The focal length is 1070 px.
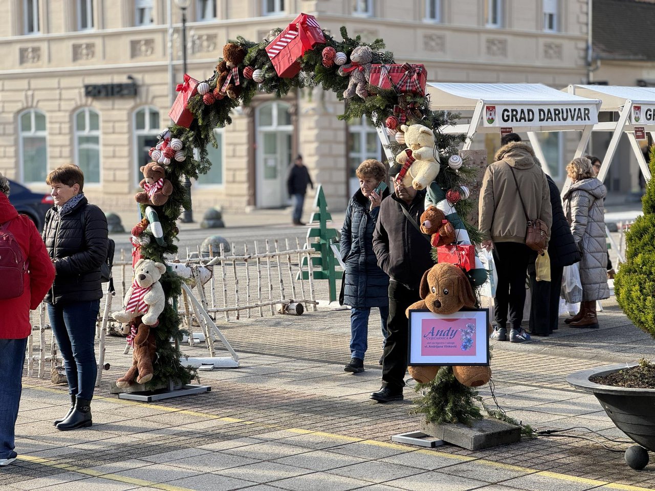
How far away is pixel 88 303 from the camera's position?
23.3 feet

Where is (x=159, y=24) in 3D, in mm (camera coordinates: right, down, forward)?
(-4926, -6485, 31500)

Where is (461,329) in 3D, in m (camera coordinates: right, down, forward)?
(0.81, 0.51, 6.46)

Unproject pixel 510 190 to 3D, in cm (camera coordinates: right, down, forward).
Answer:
(171, -52, 1003)

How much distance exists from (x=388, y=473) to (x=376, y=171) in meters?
3.27

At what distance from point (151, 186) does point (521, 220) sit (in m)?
3.60

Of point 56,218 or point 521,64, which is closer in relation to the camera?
point 56,218

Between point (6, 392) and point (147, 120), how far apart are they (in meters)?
26.4

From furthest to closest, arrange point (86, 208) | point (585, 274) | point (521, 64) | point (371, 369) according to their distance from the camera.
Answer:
1. point (521, 64)
2. point (585, 274)
3. point (371, 369)
4. point (86, 208)

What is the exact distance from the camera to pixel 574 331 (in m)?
10.8

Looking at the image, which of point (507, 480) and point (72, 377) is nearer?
point (507, 480)

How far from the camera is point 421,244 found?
24.1 ft

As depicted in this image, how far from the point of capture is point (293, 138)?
2995cm

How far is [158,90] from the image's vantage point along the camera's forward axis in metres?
31.5

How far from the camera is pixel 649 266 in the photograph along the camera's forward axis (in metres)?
6.00

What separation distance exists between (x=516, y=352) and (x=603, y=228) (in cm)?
212

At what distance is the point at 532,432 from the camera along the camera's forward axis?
6.63m

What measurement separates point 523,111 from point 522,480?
20.9 feet

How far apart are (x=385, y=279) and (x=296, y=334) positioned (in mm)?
2530

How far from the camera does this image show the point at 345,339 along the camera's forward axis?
34.6 ft

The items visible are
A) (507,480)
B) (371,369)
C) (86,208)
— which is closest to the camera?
(507,480)

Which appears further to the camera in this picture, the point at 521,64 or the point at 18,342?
the point at 521,64

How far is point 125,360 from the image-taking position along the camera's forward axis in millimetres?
9617
